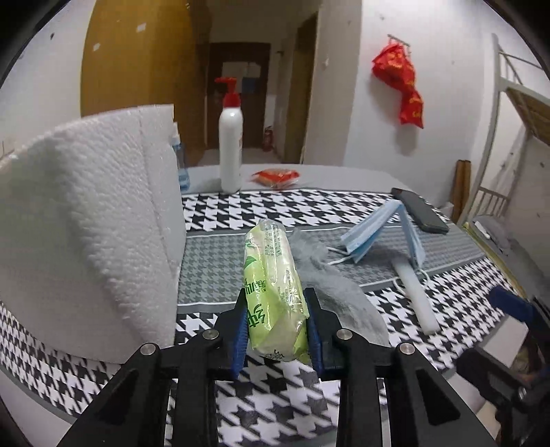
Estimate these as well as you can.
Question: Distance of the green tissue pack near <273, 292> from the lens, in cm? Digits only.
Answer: 10.2

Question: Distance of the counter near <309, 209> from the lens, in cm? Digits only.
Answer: 33.5

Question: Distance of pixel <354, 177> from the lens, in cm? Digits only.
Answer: 49.2

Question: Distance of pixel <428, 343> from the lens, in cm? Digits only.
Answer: 14.9

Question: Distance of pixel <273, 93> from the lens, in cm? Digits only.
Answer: 308.4

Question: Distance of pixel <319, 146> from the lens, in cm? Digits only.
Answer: 166.9

